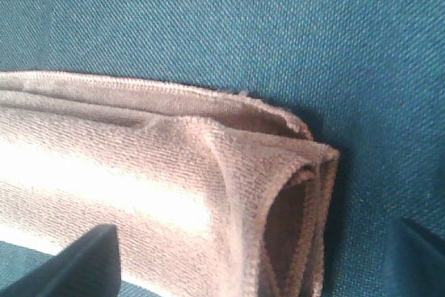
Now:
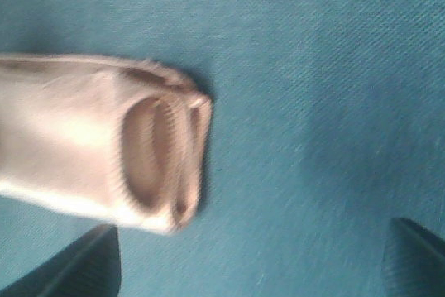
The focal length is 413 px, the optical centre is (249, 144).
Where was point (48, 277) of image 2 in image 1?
on the gripper
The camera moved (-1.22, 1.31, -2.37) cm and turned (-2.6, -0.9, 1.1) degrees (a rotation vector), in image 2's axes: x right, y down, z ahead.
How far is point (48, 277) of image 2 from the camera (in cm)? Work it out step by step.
Match in image 1: it moves with the camera, so can't triangulate
Estimated depth ≈ 8.7 cm
